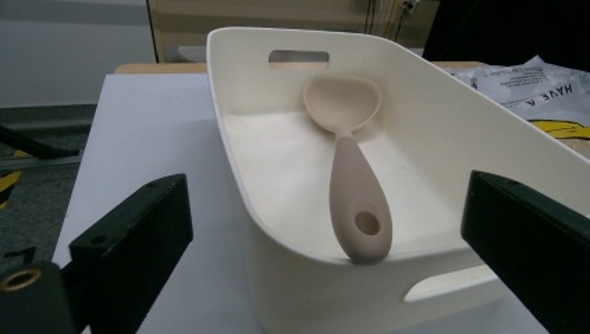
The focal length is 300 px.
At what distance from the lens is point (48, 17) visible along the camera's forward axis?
1078 millimetres

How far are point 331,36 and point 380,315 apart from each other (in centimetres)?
27.7

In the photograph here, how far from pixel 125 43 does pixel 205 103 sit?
3.689 ft

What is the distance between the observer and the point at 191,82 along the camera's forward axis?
395 millimetres

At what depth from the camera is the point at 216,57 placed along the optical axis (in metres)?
0.28

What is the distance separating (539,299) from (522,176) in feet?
0.55

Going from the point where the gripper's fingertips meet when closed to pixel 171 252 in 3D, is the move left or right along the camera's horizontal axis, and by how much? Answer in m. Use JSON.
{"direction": "left", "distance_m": 0.044}

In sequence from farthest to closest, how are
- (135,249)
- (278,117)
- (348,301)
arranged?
(278,117), (348,301), (135,249)

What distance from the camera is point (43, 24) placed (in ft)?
3.57

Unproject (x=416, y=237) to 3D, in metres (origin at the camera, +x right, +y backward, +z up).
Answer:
(0.095, -0.231, -0.055)

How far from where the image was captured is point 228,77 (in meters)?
0.31

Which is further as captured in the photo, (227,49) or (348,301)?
(227,49)

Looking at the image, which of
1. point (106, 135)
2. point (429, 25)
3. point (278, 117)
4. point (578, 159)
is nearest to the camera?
point (578, 159)

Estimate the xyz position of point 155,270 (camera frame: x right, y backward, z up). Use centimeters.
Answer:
(-3.4, -7.3, -2.6)

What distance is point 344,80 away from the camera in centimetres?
34.5

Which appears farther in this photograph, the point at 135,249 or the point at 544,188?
the point at 544,188

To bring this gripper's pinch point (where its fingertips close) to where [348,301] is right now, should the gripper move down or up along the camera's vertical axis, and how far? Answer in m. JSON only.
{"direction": "down", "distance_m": 0.048}

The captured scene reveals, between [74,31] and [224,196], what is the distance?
129.7 centimetres

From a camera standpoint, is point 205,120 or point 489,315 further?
point 205,120

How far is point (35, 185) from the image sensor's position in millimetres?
1011

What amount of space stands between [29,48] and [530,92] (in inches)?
60.45

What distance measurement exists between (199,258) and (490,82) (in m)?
0.50

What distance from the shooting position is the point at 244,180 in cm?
25.7

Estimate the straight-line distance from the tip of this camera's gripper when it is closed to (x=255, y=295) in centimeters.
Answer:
8.0

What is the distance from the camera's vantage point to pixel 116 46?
1.22 metres

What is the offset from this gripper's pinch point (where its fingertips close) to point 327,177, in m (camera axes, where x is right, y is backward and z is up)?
(0.020, -0.161, -0.003)

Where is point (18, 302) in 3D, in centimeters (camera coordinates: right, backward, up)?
(-4.3, -4.7, -2.1)
